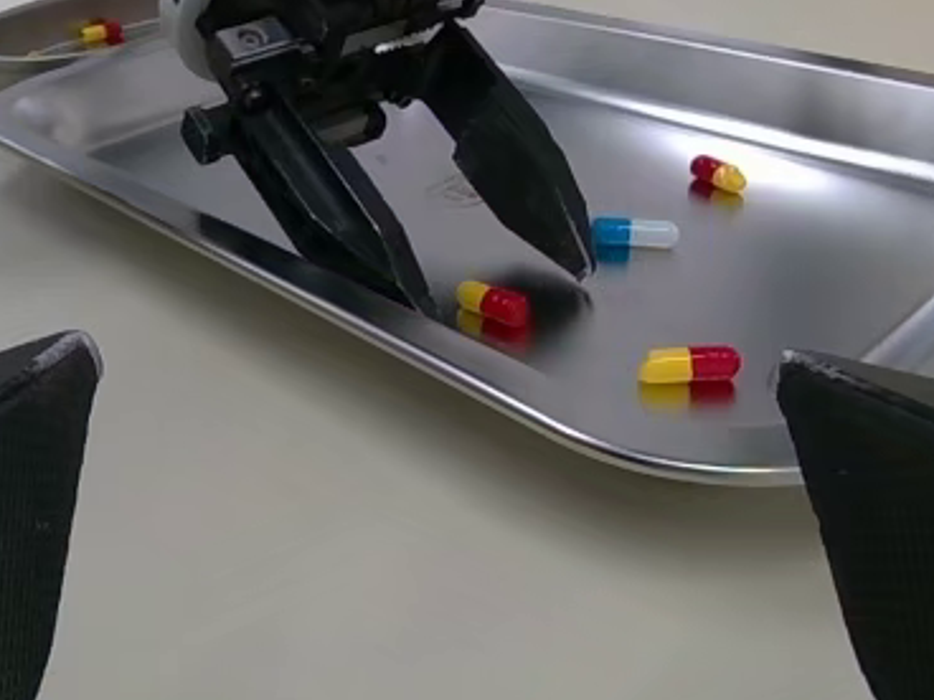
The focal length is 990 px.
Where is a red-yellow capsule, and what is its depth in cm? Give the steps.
Position in the image: (496, 303)
Opposite edges: (458, 295), (530, 313)
Apparent size = √((530 − 458)² + (313 − 295)²) = 74 px
Physical size ≈ 1.8 cm
Distance = focal length × physical size / apparent size = 990 × 1.8 / 74 = 24.1 cm
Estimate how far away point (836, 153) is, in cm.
31.4
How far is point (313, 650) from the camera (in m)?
0.159
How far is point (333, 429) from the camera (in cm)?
20.8
